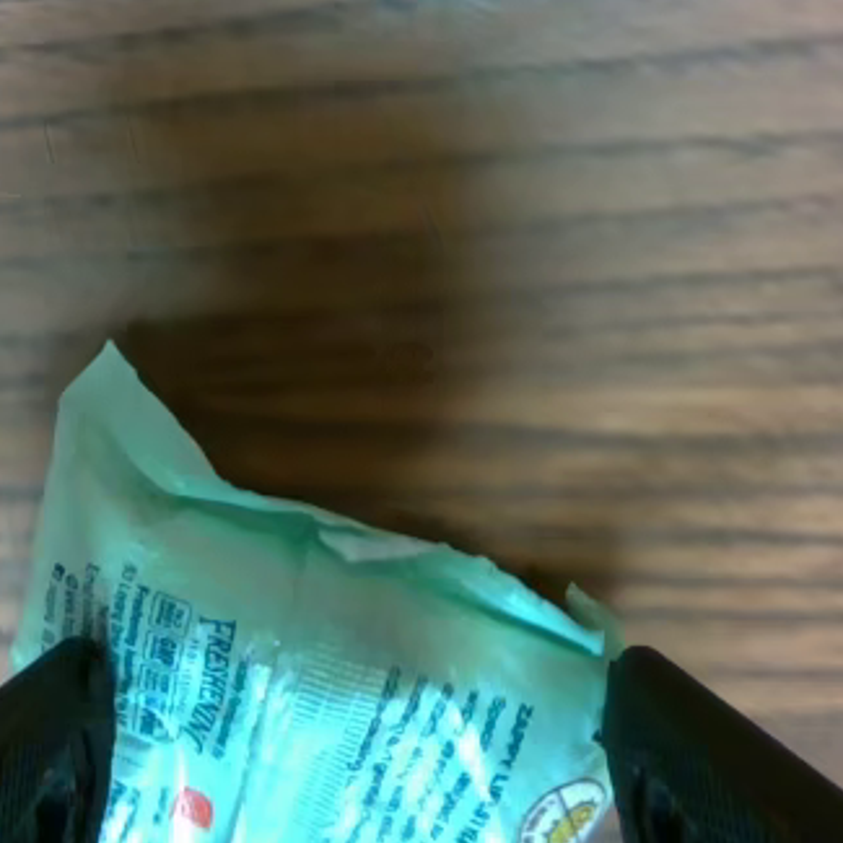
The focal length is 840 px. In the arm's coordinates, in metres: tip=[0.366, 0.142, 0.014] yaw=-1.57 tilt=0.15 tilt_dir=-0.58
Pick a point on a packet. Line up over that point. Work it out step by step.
Packet: at (361, 688)
Where the gripper would land: (367, 686)
Error right in the image ≈ -0.001 m
Error up in the image ≈ 0.000 m
Image right, in the arm's axes = (cos(yaw), sin(yaw)) = (cos(-1.57), sin(-1.57)) = (0.001, -1.000)
Image up, in the arm's axes = (-sin(yaw), cos(yaw)) = (1.000, 0.001)
Move = error right × image right + error up × image up = -0.001 × (0.001, -1.000) + 0.000 × (1.000, 0.001) = (0.000, 0.001) m
Goal = tip + move = (0.366, 0.142) + (0.000, 0.001) = (0.366, 0.143) m
Length of the move = √(0.000² + 0.001²) = 0.001 m
Already lined up (within 0.02 m)? 0.001 < 0.02, so yes
